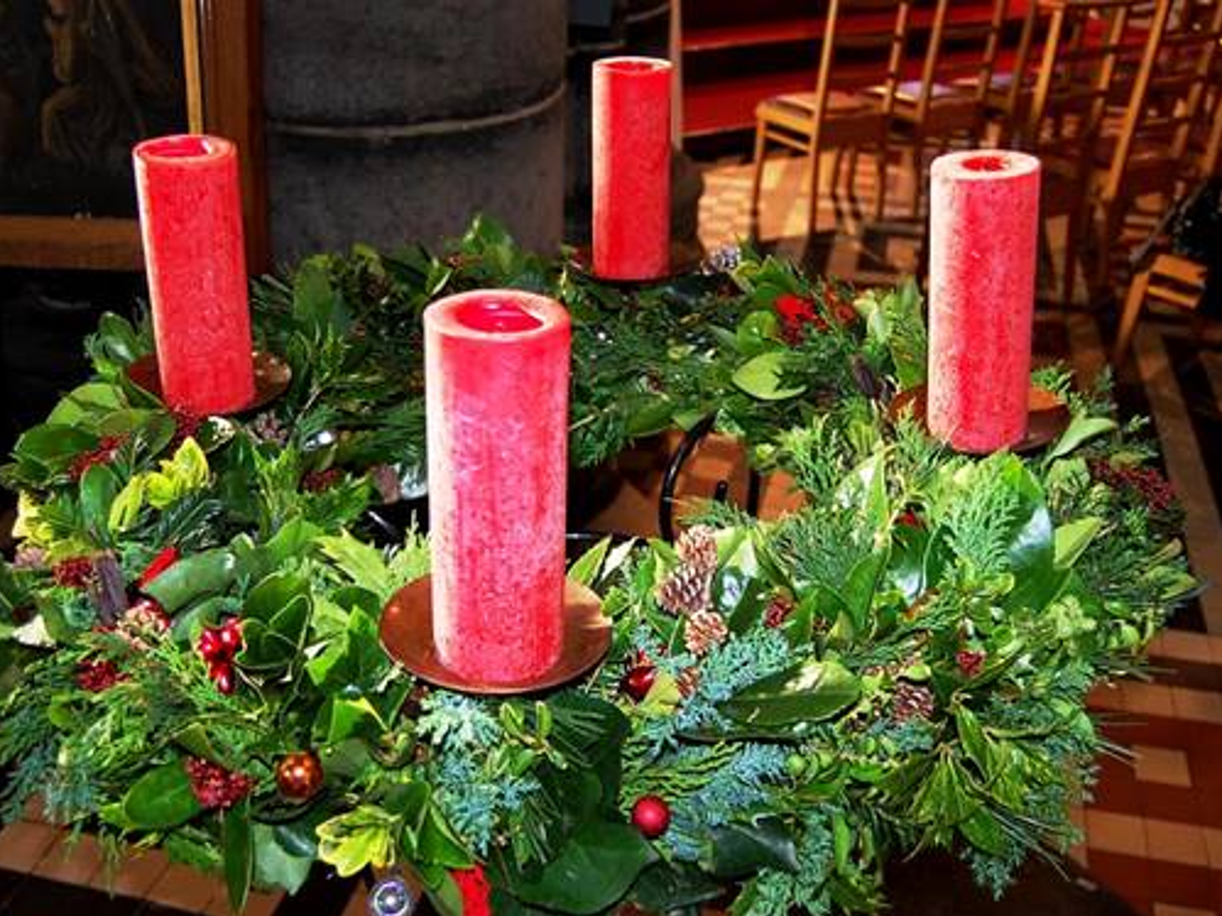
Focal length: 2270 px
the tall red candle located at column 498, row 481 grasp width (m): 0.064
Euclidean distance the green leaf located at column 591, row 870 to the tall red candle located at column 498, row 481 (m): 0.252
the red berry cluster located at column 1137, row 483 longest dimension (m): 0.060
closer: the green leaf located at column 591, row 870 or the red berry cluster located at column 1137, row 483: green leaf
